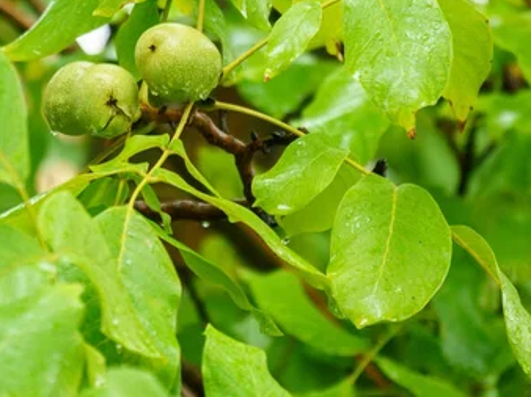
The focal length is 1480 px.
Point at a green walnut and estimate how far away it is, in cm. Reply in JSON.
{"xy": [91, 101], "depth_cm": 61.1}
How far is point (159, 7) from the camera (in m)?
0.696
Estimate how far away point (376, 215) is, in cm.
58.4
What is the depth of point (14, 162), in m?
0.505
